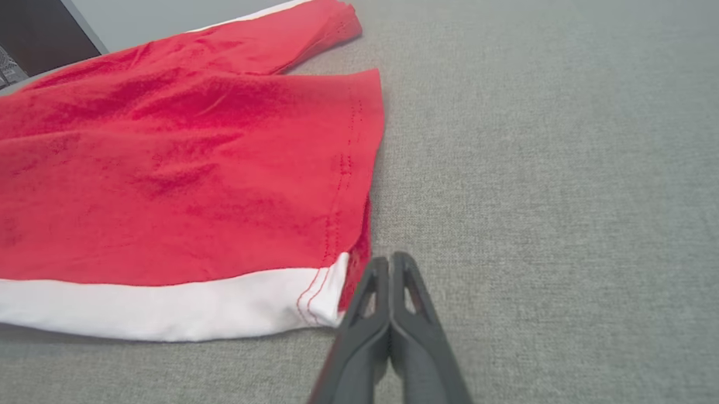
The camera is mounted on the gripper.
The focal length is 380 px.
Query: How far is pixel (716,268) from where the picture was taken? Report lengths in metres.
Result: 0.114
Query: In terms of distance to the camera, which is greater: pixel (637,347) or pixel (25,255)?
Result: pixel (25,255)
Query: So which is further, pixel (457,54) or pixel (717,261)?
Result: pixel (457,54)
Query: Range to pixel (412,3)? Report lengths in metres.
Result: 0.320
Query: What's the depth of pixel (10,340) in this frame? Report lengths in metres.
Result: 0.189
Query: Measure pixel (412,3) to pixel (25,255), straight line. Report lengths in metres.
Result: 0.306
